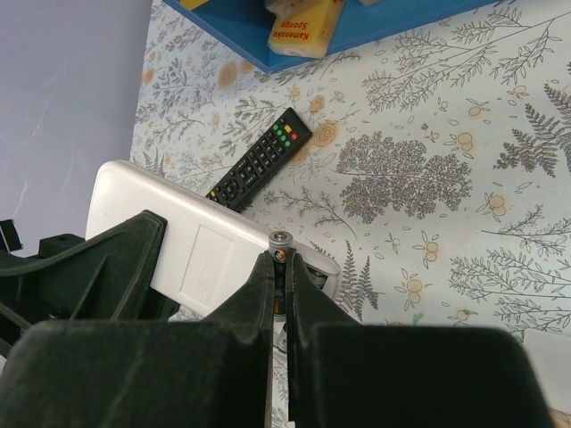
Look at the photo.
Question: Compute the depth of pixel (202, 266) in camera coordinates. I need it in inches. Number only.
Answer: 6.4

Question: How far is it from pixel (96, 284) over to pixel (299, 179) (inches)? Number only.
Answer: 10.1

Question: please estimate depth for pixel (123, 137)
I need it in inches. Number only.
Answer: 26.0

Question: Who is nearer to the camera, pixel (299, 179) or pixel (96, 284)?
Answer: pixel (96, 284)

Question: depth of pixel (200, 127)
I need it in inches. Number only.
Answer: 20.4

